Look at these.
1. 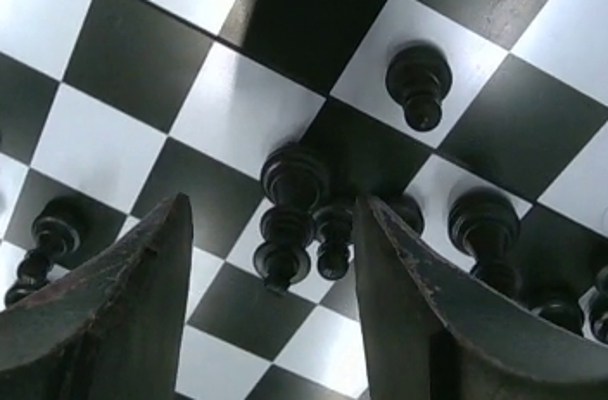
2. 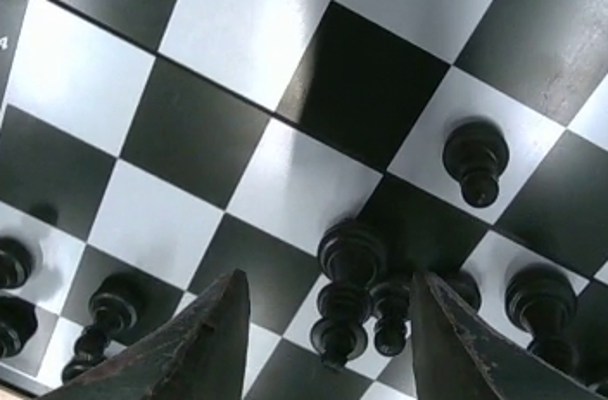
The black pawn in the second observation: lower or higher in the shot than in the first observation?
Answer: lower
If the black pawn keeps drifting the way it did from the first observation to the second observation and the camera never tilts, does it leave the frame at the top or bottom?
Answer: bottom
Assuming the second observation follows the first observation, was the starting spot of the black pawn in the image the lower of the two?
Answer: no
